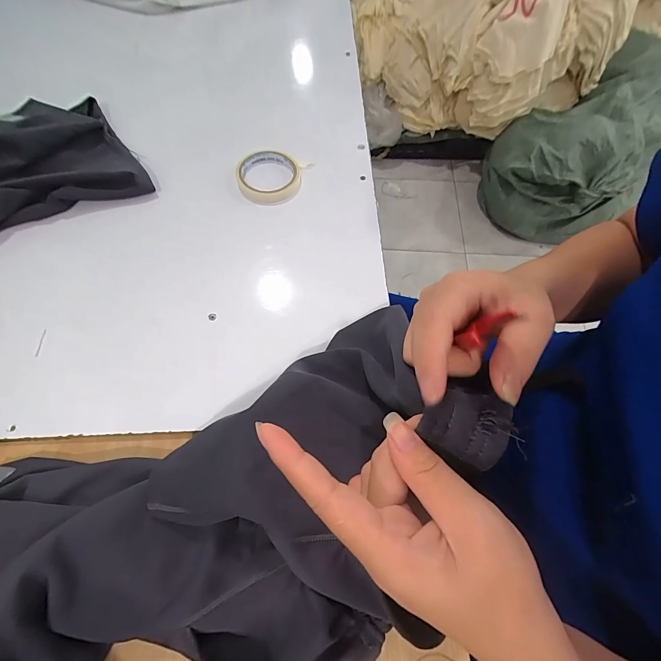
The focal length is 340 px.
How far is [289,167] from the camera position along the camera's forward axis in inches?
19.83

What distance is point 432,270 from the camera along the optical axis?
4.433ft

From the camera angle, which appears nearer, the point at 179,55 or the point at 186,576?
the point at 186,576

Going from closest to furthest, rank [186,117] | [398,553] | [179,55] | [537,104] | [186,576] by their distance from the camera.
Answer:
[398,553], [186,576], [179,55], [186,117], [537,104]

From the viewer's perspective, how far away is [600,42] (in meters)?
1.229

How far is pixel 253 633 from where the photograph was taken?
0.269 m

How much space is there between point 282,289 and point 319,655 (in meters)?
0.405

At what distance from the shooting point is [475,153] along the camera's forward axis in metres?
1.630

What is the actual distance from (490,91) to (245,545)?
159.3cm

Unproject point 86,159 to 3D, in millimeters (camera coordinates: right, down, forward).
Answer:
(-366, -257, 508)

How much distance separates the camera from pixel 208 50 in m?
0.793

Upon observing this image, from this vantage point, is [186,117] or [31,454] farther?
[186,117]

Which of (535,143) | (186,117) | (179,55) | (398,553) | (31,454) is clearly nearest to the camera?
(398,553)

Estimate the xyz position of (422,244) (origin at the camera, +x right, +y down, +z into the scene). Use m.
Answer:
(0.380, -0.355, 1.392)

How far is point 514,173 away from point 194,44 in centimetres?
108.8

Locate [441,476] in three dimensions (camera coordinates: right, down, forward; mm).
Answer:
(52, 68, 158)

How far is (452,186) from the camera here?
5.059ft

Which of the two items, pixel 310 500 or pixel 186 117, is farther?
pixel 186 117

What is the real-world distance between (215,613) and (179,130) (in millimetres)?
1223

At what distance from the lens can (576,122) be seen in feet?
3.860

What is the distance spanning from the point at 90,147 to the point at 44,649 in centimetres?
59.1

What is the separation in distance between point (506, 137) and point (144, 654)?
1770 millimetres

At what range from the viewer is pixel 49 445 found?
348 mm
